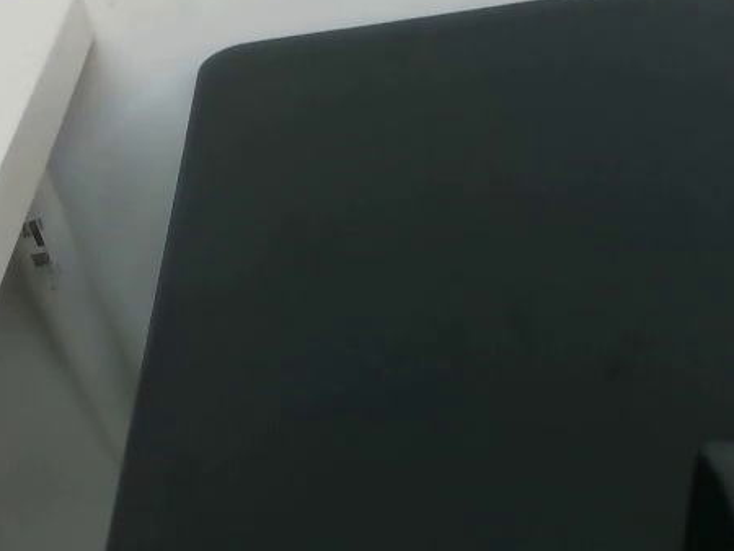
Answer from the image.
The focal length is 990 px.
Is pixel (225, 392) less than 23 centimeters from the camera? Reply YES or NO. NO
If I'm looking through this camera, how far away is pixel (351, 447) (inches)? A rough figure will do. 16 inches
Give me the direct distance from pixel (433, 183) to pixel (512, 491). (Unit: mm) 216 millimeters
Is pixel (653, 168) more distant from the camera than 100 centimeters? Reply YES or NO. NO
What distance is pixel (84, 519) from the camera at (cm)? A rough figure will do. 108 centimeters
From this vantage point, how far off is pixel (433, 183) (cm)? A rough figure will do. 55 centimeters
